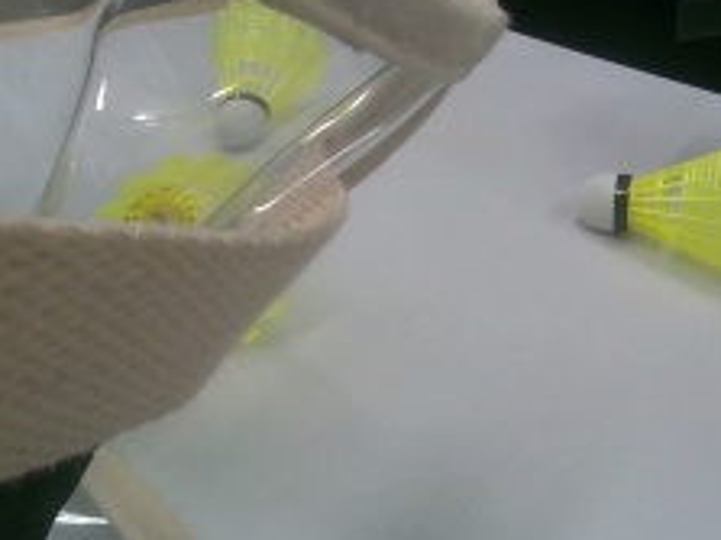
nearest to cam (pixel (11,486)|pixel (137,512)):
Pixel (11,486).
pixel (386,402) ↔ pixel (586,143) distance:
26.6 centimeters.
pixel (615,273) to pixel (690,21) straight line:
16.7 centimeters.
